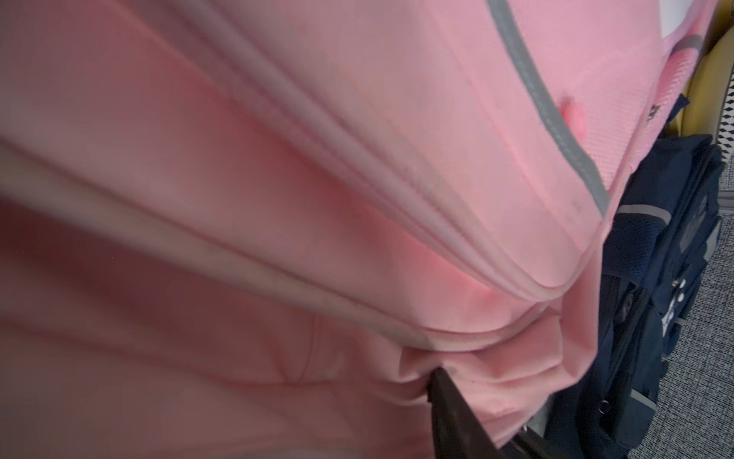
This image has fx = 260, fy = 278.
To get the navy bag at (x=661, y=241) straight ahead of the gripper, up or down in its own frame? down
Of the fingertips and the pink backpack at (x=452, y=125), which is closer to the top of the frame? the pink backpack at (x=452, y=125)
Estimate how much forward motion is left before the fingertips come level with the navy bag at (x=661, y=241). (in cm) 18.7 cm
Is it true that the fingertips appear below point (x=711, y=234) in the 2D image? yes
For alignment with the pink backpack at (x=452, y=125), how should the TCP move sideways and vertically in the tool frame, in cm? right 2.0 cm, up 8.1 cm
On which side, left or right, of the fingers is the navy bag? right
